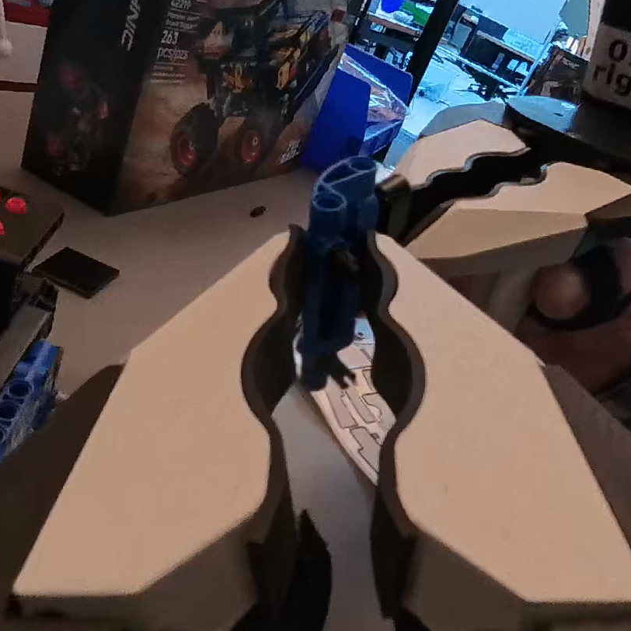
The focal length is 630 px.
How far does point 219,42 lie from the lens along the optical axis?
1.300ft

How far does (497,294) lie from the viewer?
19.2 centimetres

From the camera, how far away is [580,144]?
22.1 cm

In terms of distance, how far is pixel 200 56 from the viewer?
0.386 metres

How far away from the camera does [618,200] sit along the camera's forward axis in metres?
0.193

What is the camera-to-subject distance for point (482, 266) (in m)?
0.172

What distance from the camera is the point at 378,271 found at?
0.121 m

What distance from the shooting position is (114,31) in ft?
1.154

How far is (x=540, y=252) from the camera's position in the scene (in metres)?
0.179
